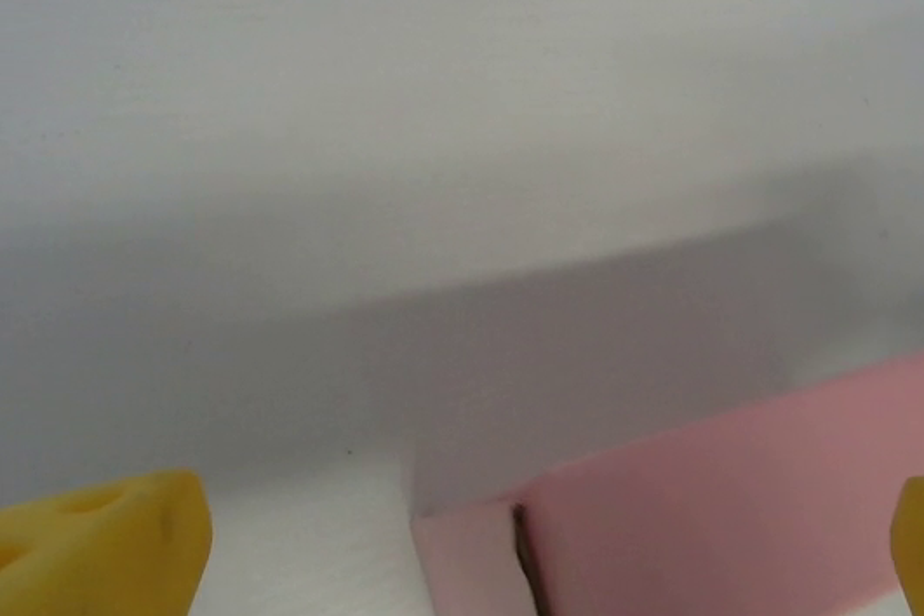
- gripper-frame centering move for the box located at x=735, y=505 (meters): 0.035 right, then 0.028 down
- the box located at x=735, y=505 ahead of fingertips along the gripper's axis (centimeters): 2.7
